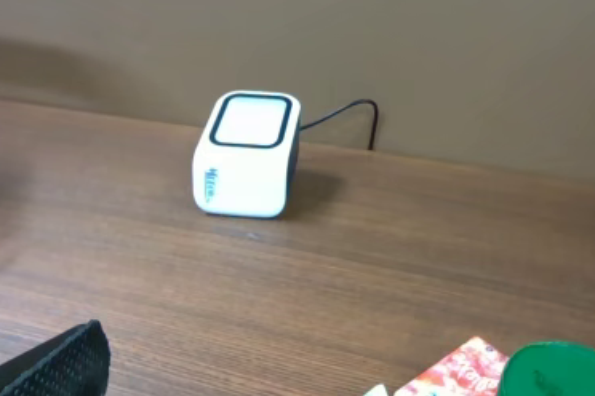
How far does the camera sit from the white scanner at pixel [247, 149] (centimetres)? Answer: About 47.9 centimetres.
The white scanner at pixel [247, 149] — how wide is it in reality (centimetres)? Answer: It measures about 9.5 centimetres.
